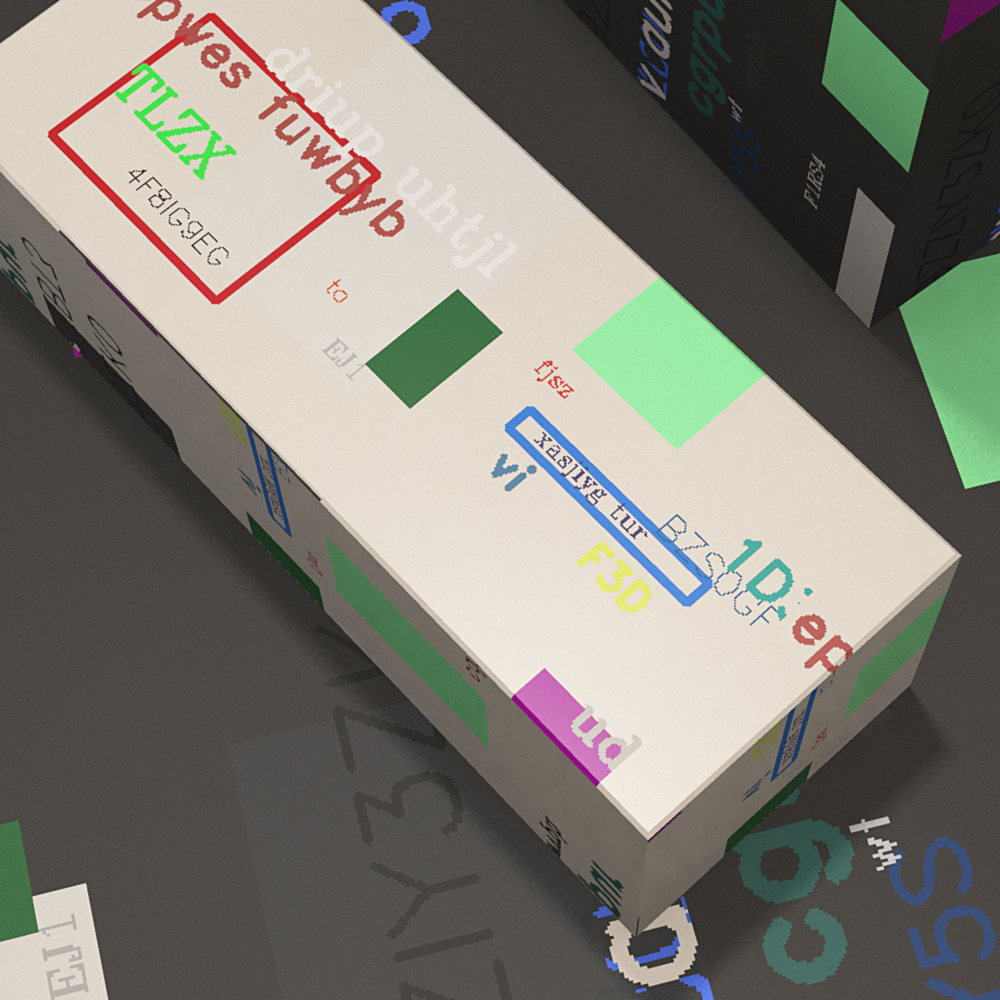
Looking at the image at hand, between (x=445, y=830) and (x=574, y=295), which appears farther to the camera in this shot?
(x=445, y=830)

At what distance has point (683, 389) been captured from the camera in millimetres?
427

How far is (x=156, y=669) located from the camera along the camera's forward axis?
1.570 ft

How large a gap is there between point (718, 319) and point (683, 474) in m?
0.09

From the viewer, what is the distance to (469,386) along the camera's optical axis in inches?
16.85

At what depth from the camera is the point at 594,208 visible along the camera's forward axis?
1.700ft

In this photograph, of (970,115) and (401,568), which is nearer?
(401,568)

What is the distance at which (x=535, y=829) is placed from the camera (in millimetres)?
461

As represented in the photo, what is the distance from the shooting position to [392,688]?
1.562ft

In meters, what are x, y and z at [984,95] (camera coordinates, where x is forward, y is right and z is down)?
(0.444, 0.087, -0.073)

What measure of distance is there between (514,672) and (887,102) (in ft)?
0.41

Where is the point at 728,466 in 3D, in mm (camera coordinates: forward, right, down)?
(421, 39, -6)

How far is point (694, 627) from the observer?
0.41 m

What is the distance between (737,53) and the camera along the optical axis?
18.90 inches

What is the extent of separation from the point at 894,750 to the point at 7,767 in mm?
169

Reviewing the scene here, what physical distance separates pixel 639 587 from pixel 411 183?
8.8 cm

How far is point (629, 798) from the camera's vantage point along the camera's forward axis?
0.40 m

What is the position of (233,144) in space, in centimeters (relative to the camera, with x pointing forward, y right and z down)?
(44.9, -4.8, -6.5)

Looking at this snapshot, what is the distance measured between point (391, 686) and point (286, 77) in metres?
0.12

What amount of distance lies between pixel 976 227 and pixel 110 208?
0.574 feet
